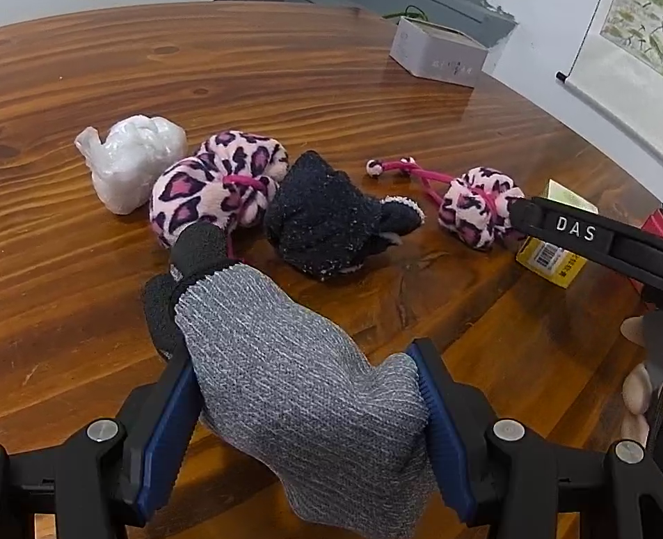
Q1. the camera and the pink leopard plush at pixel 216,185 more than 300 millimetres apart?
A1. no

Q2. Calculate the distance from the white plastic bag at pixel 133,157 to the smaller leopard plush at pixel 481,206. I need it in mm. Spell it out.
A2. two hundred millimetres

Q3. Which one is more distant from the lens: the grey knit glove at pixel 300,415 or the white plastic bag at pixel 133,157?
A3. the white plastic bag

